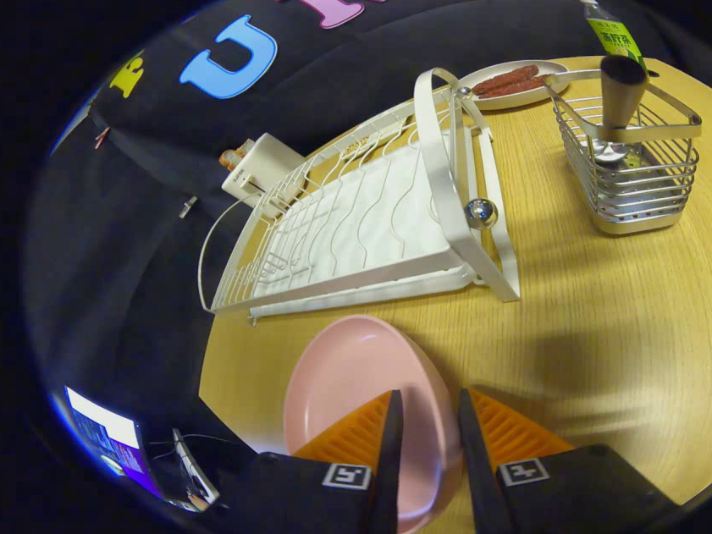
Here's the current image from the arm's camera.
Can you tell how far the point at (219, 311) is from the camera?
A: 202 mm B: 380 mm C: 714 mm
B
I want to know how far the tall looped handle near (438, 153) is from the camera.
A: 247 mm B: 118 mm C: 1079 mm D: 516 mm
B
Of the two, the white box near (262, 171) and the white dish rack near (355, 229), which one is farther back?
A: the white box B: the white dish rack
A
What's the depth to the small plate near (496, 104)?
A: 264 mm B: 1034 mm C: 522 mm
A
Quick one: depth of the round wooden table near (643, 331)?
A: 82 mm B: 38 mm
A
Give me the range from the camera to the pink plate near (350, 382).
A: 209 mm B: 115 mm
A
